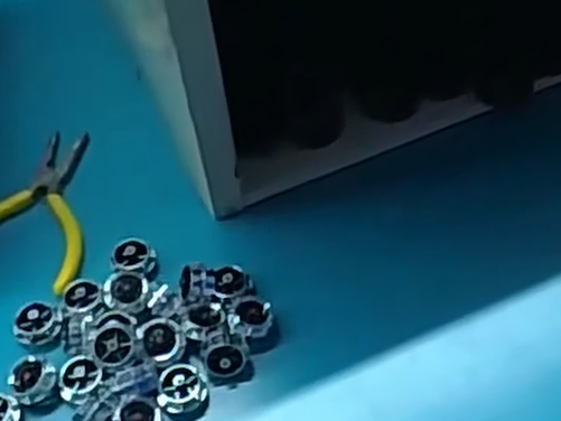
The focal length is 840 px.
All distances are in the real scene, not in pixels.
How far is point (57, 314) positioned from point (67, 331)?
14mm

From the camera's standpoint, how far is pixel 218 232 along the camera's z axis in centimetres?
50.8

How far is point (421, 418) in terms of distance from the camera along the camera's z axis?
1.411 ft

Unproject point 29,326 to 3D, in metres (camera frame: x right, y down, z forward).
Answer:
(-0.136, 0.063, 0.462)

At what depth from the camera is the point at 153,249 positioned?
0.497 meters

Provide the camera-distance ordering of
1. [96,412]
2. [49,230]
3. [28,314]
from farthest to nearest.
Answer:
[49,230]
[28,314]
[96,412]

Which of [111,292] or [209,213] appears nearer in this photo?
[111,292]

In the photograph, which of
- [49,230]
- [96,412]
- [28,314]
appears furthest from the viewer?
[49,230]

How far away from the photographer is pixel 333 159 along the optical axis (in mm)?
531

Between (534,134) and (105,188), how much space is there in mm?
272

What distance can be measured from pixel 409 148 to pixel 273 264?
11.5cm

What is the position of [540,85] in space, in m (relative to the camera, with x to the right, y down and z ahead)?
(0.168, -0.081, 0.539)

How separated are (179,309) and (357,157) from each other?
0.154 meters

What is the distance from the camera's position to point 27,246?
50.9 centimetres

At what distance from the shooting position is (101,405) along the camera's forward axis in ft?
1.379

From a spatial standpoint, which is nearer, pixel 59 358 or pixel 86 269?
pixel 59 358

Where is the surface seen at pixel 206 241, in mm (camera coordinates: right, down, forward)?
(-44, 18, 504)

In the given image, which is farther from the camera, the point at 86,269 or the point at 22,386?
the point at 86,269

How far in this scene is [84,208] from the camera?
0.521 meters

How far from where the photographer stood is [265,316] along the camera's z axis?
0.456 metres

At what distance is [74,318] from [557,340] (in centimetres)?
26.3

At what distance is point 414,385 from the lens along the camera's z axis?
0.439m

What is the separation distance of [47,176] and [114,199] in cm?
4.6
